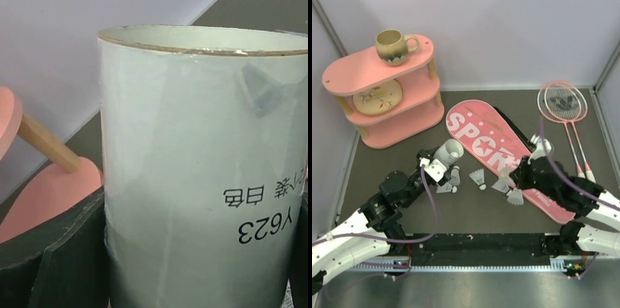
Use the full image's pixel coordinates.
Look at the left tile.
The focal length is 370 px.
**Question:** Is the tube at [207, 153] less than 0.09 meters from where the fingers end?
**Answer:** yes

